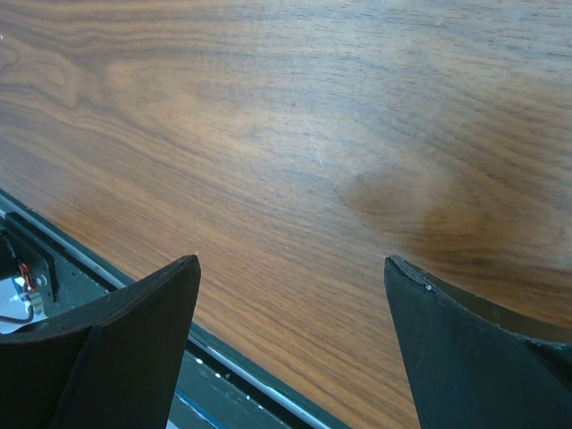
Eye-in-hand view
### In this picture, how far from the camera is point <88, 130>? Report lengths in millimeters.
~314 mm.

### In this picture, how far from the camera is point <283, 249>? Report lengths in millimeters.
~228 mm.

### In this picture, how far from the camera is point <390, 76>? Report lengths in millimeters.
~163 mm.

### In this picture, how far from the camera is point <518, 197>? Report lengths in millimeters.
~149 mm.

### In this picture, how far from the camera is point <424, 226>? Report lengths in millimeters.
~175 mm.

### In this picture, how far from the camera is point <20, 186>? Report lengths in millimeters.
~436 mm.

